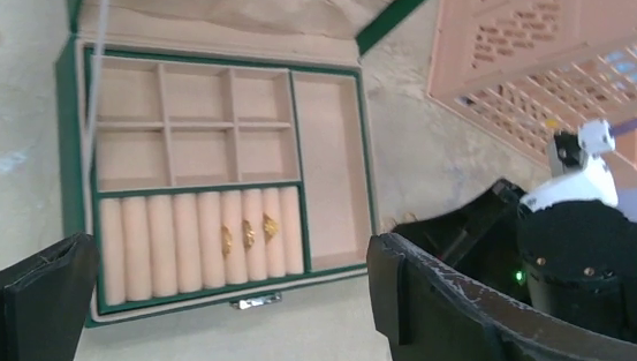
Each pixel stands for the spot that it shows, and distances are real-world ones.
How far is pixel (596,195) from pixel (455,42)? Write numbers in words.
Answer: Twenty-four centimetres
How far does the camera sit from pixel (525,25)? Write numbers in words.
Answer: Forty-seven centimetres
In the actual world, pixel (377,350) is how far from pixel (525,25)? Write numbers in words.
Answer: Thirty-three centimetres
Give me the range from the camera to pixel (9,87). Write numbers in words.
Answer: Thirty centimetres
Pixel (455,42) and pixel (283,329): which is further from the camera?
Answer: Pixel (455,42)
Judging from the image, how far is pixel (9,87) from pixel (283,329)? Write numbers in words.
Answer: Twenty-seven centimetres
